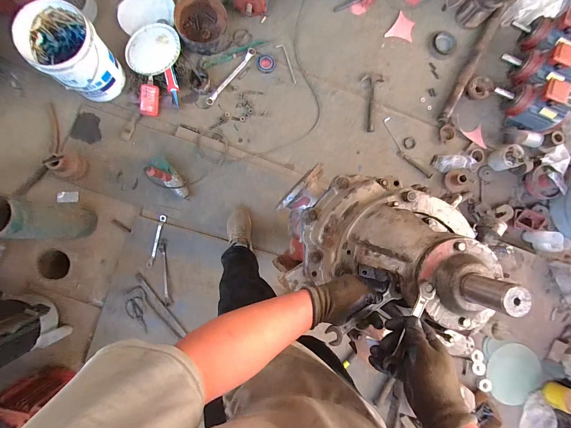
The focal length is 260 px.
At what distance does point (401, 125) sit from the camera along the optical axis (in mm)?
1407

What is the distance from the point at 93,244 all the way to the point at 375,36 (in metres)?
1.842

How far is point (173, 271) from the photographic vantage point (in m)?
1.271

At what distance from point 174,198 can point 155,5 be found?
3.335 ft

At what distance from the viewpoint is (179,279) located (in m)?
1.270

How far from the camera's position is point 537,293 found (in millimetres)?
1311

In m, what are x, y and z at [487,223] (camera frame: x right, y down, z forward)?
(0.363, 0.017, 0.468)

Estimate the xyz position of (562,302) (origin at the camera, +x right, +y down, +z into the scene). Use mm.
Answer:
(1381, 442, 1298)

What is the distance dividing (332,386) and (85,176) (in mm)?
1436

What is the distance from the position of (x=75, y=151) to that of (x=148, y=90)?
0.453 m

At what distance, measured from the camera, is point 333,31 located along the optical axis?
57.72 inches

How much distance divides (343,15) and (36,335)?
215.4 centimetres

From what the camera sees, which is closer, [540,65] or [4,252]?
[4,252]

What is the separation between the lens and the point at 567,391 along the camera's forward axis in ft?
4.022

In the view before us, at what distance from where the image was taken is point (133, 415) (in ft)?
0.687

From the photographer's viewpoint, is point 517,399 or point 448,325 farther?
point 517,399

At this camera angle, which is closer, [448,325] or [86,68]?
[448,325]

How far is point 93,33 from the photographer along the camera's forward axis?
1.083m

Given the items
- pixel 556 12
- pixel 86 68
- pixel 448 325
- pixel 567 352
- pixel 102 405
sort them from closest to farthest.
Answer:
pixel 102 405 → pixel 448 325 → pixel 86 68 → pixel 567 352 → pixel 556 12

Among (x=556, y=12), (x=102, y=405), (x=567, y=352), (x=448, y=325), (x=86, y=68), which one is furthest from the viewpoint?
(x=556, y=12)

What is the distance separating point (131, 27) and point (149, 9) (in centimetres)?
13.4

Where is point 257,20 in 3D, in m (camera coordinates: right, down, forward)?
(-0.150, -1.026, 1.382)

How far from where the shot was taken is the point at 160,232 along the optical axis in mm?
1272
